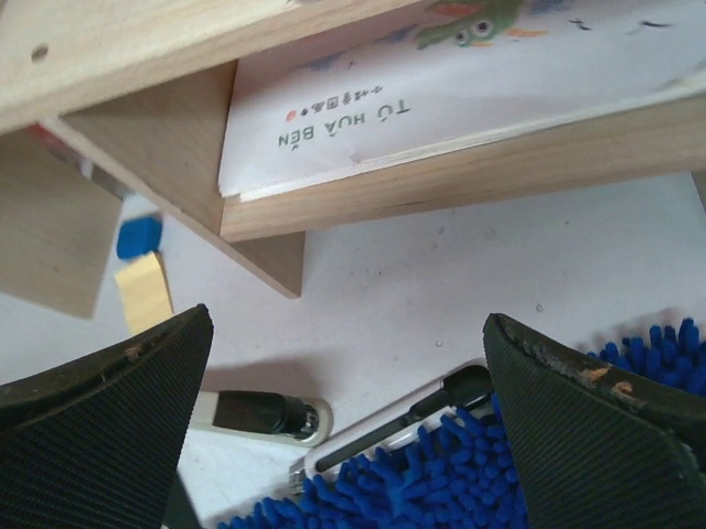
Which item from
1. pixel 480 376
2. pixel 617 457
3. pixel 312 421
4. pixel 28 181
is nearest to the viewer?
pixel 617 457

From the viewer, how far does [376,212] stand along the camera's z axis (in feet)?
0.834

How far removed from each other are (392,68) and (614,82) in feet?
0.392

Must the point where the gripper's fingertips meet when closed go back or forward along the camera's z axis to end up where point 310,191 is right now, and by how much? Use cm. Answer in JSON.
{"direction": "forward", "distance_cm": 12.0}

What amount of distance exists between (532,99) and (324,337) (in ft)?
0.769

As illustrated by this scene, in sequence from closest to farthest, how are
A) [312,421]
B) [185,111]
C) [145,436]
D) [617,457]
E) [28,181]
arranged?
[617,457]
[145,436]
[185,111]
[312,421]
[28,181]

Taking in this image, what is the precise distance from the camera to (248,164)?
280mm

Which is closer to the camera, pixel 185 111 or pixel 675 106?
pixel 675 106

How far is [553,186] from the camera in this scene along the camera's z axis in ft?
0.739

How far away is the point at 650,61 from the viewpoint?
0.207m

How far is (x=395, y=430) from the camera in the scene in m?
0.307

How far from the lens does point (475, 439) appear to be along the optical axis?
26.4 cm

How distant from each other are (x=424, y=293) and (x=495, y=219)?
84 millimetres

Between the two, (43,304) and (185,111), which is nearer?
(185,111)

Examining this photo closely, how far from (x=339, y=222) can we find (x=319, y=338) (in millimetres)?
137

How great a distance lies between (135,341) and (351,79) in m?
0.219

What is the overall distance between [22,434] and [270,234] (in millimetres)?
221

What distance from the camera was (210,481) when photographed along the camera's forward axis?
1.152ft

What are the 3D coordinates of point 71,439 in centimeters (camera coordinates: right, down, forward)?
(-4.9, 3.0, 7.6)

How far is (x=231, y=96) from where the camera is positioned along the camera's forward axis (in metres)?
0.313

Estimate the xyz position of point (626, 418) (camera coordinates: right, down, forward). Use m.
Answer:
(0.047, 0.025, 0.074)

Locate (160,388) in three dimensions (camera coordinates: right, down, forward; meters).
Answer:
(-0.049, 0.030, 0.110)

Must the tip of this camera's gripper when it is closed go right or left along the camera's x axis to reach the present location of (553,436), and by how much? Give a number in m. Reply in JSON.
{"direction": "right", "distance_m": 0.048}

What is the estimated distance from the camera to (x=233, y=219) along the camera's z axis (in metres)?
0.284

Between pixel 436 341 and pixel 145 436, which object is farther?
pixel 436 341

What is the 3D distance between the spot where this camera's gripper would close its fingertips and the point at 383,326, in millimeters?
207

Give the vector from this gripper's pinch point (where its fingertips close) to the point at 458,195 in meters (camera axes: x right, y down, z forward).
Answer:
(0.060, -0.058, 0.089)
